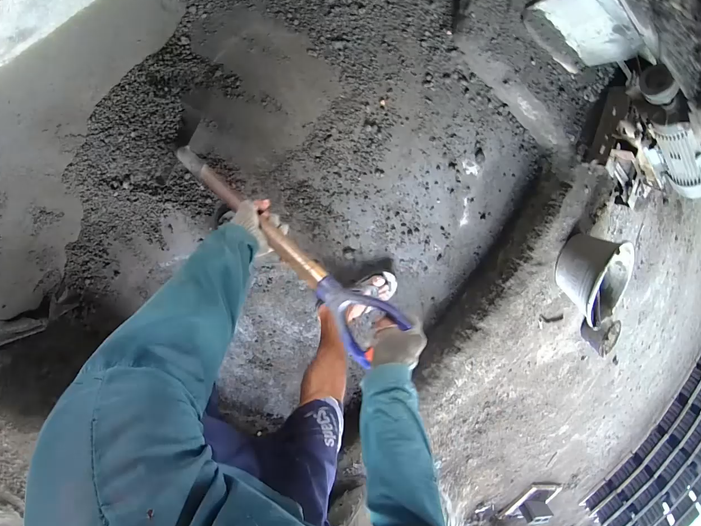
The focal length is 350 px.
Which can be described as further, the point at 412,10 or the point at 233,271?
the point at 412,10

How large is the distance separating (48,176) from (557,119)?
1.498 m

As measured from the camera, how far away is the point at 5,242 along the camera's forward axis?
563mm

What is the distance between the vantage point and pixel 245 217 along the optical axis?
63.5 centimetres

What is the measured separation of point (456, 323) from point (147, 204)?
1054 millimetres

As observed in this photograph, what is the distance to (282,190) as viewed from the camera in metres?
0.985

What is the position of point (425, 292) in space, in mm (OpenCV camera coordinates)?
(259, 101, 1161)

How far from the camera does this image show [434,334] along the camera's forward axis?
3.838ft

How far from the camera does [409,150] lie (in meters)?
0.993

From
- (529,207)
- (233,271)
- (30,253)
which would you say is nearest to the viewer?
(233,271)

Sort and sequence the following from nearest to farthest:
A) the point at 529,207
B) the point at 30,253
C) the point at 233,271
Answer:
the point at 233,271, the point at 30,253, the point at 529,207

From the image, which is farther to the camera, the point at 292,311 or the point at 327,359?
the point at 292,311

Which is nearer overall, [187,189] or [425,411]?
[187,189]

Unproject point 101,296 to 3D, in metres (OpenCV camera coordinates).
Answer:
(-0.884, 0.133, 1.005)

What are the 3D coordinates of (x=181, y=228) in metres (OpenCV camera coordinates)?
(-0.525, -0.106, 0.984)

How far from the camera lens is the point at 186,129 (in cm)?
77.7

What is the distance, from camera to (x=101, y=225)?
35.19 inches

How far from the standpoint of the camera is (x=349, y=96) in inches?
35.80

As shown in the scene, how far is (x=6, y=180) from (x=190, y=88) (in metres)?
0.576

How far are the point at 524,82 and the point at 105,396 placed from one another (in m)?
1.152

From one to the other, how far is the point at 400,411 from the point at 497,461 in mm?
1303

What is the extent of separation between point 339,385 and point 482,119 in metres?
0.898

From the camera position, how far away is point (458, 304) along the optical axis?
44.26 inches
